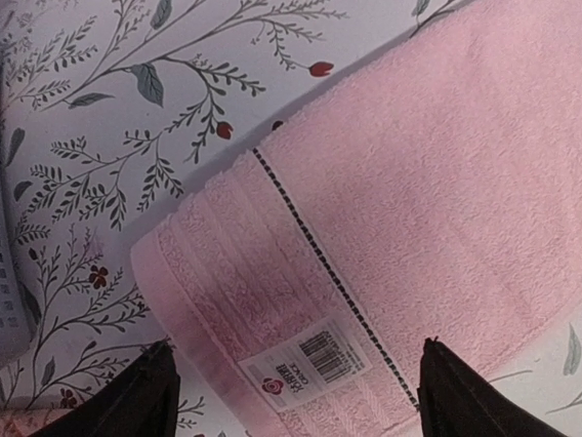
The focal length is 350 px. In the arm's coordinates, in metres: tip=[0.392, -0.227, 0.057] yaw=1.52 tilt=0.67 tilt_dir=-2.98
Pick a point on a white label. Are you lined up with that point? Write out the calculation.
White label: pixel (322, 359)
Going straight down, the gripper lands at: (315, 333)
Gap right in the image ~ 0.003 m
Gap up in the image ~ -0.012 m
Image right, in the arm's axes = (cos(yaw), sin(yaw)) = (cos(1.52), sin(1.52)) = (0.051, 0.999)
Image up, in the arm's axes = (-sin(yaw), cos(yaw)) = (-0.999, 0.051)
Move = gap right * image right + gap up * image up = 0.003 * (0.051, 0.999) + (-0.012) * (-0.999, 0.051) = (0.012, 0.002) m
Goal = tip + move = (0.392, -0.227) + (0.012, 0.002) = (0.404, -0.225) m
Length of the move = sqrt(0.012**2 + 0.002**2) = 0.012 m
Lined up (within 0.02 m)? 0.012 < 0.02, so yes
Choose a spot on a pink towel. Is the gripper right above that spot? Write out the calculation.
Pink towel: pixel (445, 196)
Going straight down, the gripper lands at: (315, 333)
Gap right in the image ~ 0.056 m
Gap up in the image ~ 0.056 m
Image right, in the arm's axes = (cos(yaw), sin(yaw)) = (cos(1.52), sin(1.52)) = (0.051, 0.999)
Image up, in the arm's axes = (-sin(yaw), cos(yaw)) = (-0.999, 0.051)
Move = gap right * image right + gap up * image up = 0.056 * (0.051, 0.999) + 0.056 * (-0.999, 0.051) = (-0.053, 0.059) m
Goal = tip + move = (0.392, -0.227) + (-0.053, 0.059) = (0.339, -0.168) m
Length of the move = sqrt((-0.053)**2 + 0.059**2) = 0.079 m
Lined up (within 0.02 m)? 0.079 >= 0.02, so no
